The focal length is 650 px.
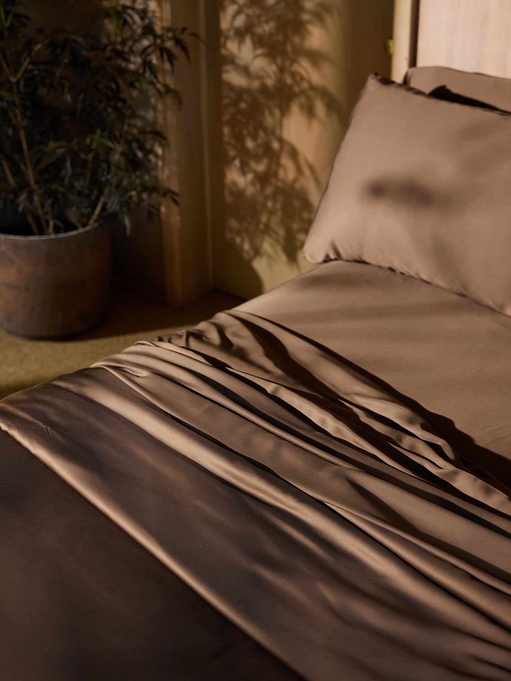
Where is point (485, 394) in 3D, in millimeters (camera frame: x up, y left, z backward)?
(-102, -439, -1233)

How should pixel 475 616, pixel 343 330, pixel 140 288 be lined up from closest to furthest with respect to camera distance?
pixel 475 616 → pixel 343 330 → pixel 140 288

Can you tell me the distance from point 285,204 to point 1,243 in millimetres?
1072

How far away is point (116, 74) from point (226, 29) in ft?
1.65

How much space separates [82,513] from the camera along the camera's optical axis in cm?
96

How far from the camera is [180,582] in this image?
2.80 feet

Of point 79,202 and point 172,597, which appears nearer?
point 172,597

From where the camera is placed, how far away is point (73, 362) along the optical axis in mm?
2420

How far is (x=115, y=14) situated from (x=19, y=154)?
2.27 ft

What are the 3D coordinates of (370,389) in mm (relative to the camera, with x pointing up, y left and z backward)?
(-92, -216, -1212)

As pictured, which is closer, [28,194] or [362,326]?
[362,326]

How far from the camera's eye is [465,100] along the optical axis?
5.49 feet

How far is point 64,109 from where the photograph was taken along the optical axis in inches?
95.1

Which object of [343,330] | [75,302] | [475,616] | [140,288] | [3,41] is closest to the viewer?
[475,616]

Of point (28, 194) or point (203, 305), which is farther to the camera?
point (203, 305)

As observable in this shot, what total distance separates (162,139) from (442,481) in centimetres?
183

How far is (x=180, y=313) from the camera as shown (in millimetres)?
2777

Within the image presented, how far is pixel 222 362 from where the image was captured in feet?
4.32

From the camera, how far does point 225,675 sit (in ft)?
2.38

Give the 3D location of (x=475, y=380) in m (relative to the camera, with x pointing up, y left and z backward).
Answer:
(-0.08, -0.43, -1.27)

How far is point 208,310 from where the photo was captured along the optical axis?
2.79 metres

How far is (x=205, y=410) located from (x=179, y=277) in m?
1.69

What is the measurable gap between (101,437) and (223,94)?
1839 millimetres
